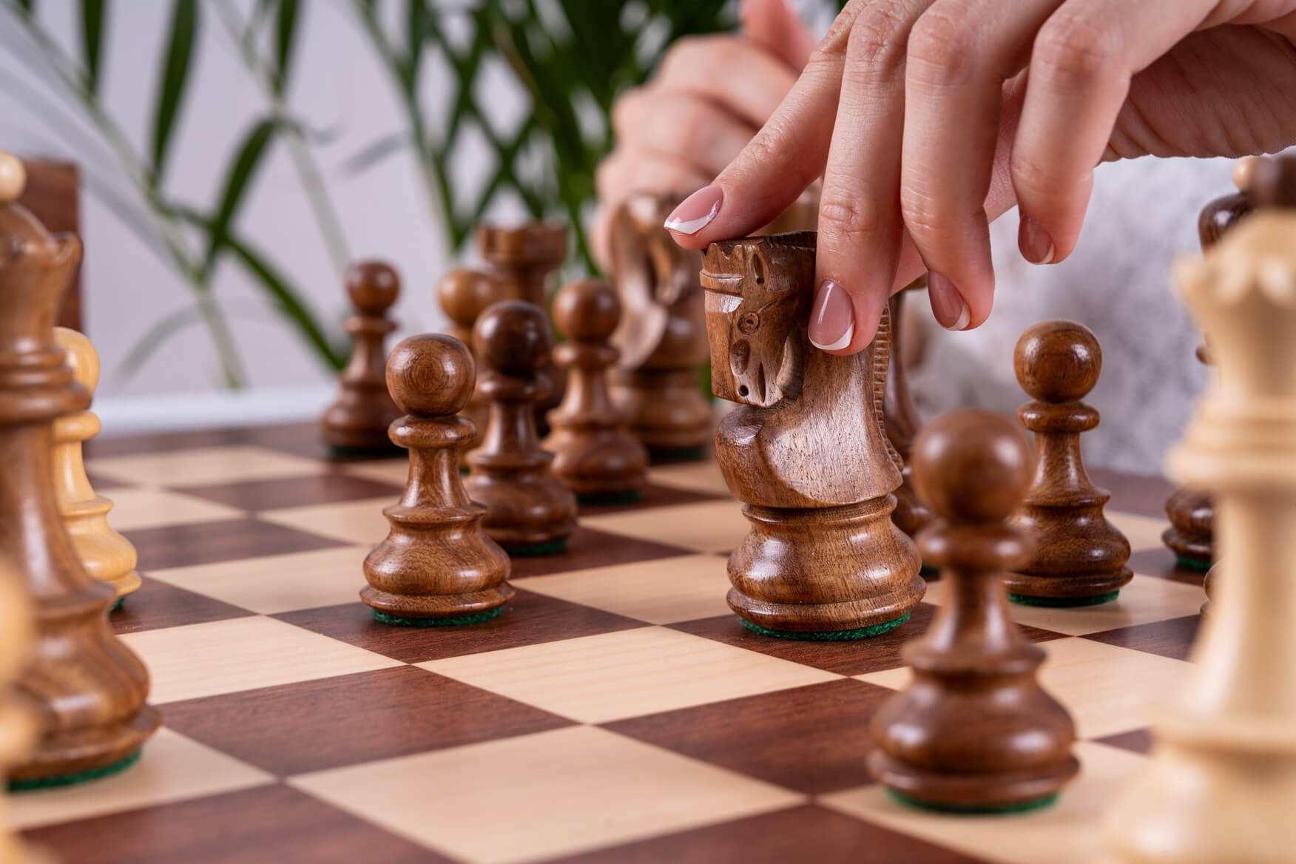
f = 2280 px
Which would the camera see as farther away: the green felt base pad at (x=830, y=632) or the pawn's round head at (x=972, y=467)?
The green felt base pad
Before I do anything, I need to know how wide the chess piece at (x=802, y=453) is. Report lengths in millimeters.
27 millimeters
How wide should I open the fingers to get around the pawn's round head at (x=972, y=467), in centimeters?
1.5 centimeters
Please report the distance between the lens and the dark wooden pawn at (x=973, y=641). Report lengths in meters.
0.291 meters
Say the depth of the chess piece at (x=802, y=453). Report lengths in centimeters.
37.2 centimeters
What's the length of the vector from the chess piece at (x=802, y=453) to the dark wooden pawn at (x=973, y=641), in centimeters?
8.5 centimeters
